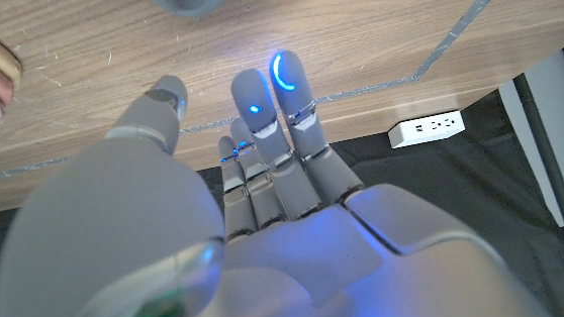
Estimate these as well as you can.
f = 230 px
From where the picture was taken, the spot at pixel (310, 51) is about 25.9cm away.
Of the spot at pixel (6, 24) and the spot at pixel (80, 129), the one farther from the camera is the spot at pixel (80, 129).
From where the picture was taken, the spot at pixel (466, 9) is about 24.9cm away.
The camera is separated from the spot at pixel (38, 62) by 19.2cm.
